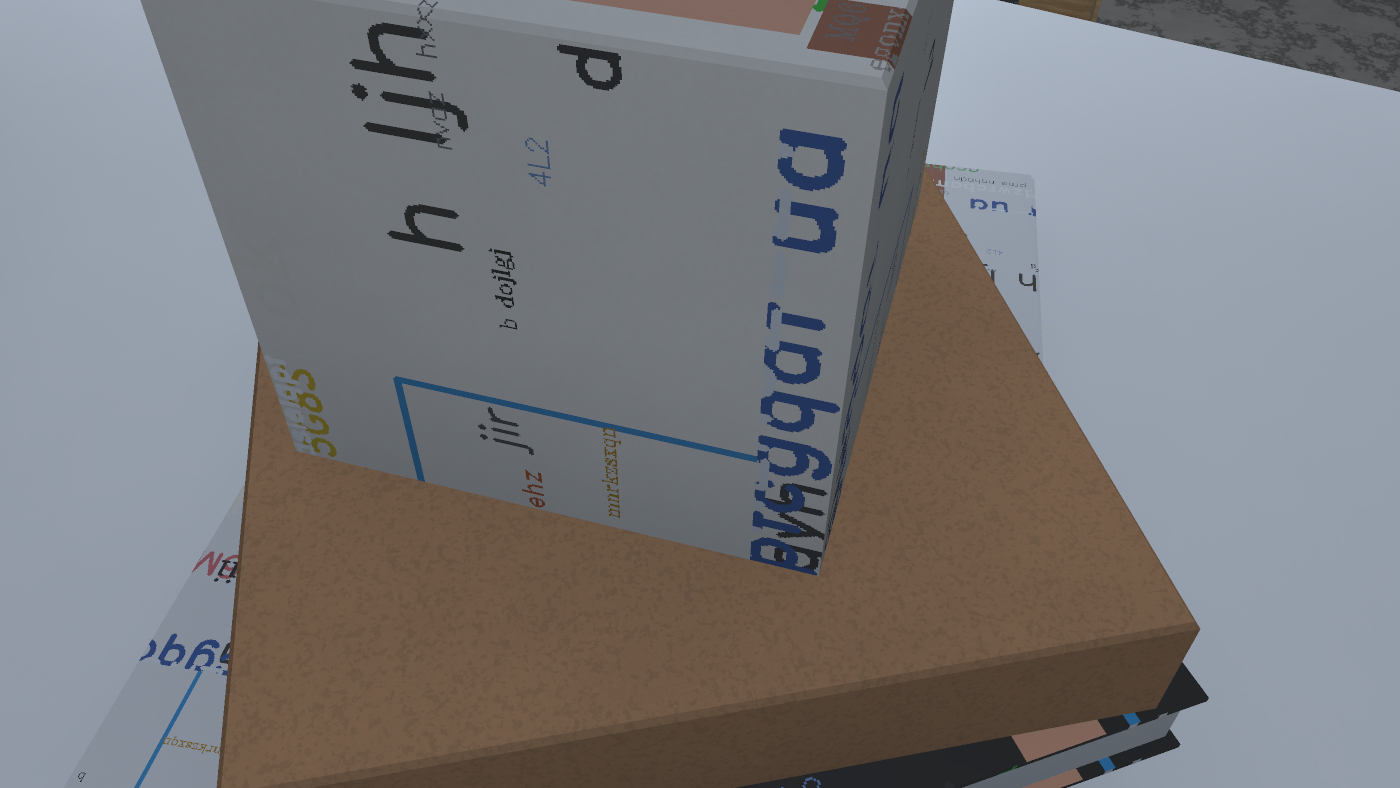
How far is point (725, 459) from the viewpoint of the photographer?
151mm

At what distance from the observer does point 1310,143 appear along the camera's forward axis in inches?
13.38

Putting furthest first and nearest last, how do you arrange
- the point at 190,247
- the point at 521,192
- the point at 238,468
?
the point at 190,247
the point at 238,468
the point at 521,192

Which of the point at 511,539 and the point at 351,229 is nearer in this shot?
the point at 351,229

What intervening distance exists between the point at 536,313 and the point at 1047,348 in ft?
0.551

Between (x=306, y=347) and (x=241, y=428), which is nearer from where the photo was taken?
(x=306, y=347)

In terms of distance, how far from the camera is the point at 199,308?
282mm

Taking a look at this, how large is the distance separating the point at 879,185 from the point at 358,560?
0.091 metres

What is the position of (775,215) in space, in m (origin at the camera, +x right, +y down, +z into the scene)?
(0.008, -0.019, 0.122)

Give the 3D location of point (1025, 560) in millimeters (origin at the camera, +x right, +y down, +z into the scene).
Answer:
(46, 24, 166)

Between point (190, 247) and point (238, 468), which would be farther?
point (190, 247)

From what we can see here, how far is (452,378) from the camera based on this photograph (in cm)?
15.6

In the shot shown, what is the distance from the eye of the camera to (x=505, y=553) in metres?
0.166

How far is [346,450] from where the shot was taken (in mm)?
174

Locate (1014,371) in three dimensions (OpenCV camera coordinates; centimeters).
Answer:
(5.2, -0.4, 19.4)

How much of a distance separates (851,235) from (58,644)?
0.176 metres

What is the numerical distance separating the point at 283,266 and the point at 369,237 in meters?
0.016

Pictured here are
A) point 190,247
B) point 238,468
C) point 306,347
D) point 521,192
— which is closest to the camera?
point 521,192

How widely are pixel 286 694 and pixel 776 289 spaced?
0.269 ft

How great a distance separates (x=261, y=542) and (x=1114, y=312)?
0.207 metres

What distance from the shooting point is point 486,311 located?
0.145 m

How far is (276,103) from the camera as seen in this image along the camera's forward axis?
0.131 metres

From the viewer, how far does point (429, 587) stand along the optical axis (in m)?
0.162
